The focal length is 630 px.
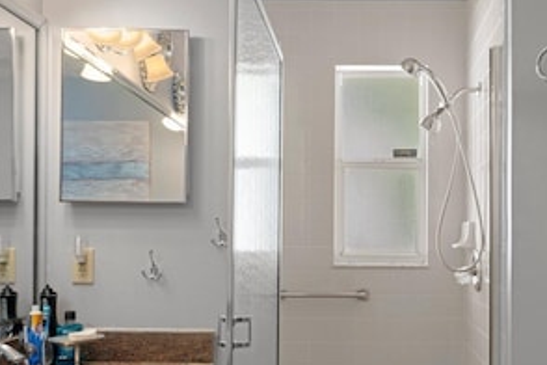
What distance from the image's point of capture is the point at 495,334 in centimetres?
229

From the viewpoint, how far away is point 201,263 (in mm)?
2254

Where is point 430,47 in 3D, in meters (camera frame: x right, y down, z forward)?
(0.80, -0.68, 3.21)

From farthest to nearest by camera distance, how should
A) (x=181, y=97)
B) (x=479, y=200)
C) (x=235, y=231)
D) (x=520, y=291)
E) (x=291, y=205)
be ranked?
(x=291, y=205) → (x=479, y=200) → (x=181, y=97) → (x=520, y=291) → (x=235, y=231)

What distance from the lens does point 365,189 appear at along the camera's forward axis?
325 cm

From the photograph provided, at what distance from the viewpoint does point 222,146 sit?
229 cm

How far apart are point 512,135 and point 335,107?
1349mm

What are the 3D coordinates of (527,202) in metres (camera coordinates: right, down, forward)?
(0.82, 0.06, 1.94)

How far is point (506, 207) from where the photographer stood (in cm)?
205

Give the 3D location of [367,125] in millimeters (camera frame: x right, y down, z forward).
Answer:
(498, -292, 3307)

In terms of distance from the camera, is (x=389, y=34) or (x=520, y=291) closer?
(x=520, y=291)

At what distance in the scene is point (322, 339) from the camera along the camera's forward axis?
10.3 feet

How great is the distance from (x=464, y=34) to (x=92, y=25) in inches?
70.3

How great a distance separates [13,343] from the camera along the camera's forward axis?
2.10m

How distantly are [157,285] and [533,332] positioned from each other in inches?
50.5

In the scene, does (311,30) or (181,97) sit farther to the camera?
(311,30)

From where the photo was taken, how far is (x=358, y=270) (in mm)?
3157

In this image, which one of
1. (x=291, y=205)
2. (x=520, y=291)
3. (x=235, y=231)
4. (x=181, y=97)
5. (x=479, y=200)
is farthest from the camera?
(x=291, y=205)

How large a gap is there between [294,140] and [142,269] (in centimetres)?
125

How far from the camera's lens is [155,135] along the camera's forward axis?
2.28m

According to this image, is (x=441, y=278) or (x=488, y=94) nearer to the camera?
(x=488, y=94)

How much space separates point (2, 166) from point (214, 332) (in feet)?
2.78

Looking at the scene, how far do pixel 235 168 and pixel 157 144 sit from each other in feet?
2.28
